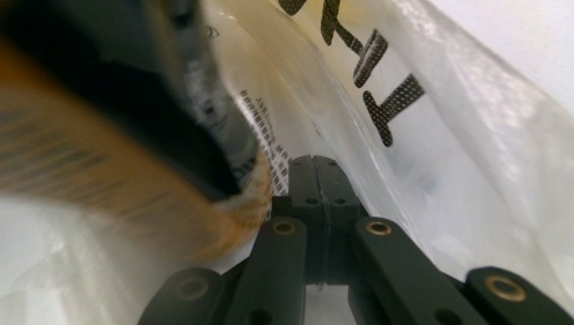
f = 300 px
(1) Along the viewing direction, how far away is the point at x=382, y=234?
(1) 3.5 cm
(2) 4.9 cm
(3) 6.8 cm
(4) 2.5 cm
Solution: 3
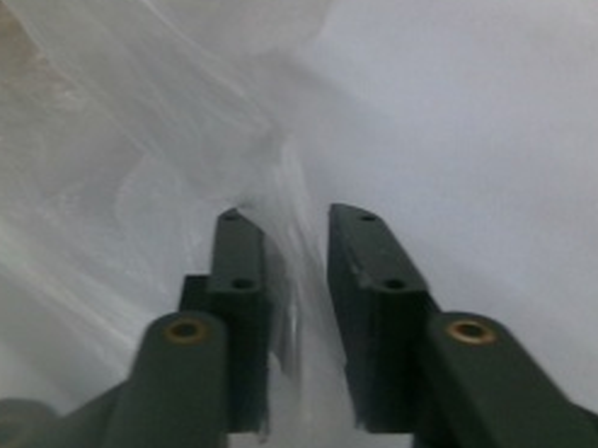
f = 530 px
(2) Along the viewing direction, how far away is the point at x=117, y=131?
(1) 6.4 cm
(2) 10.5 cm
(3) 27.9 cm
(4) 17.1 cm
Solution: 4
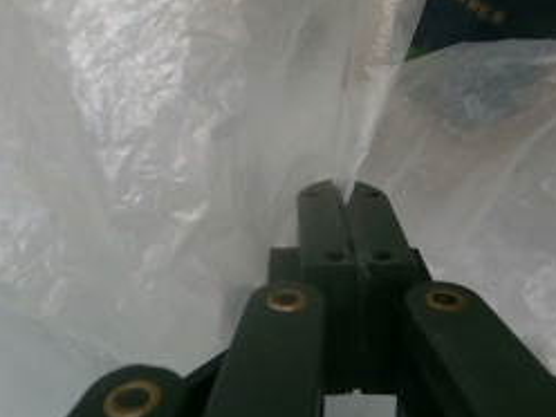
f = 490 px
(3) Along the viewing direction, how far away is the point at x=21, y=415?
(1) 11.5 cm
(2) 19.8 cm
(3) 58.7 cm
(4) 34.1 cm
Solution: 1
